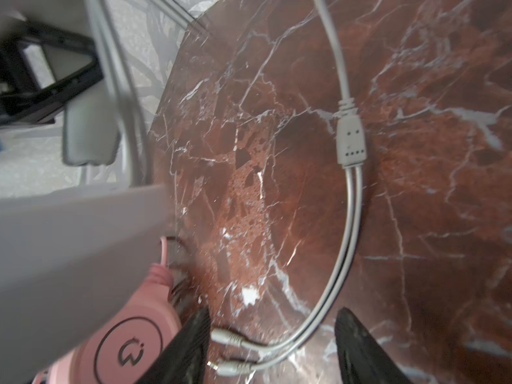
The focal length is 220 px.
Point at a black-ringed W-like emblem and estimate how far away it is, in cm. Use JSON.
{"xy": [122, 360], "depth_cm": 18.4}
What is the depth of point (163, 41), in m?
0.598
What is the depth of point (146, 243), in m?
0.069
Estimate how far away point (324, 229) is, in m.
0.147
